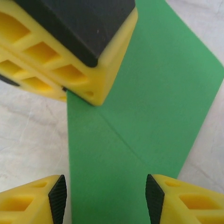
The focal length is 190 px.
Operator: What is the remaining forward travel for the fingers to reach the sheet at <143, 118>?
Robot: 39 millimeters
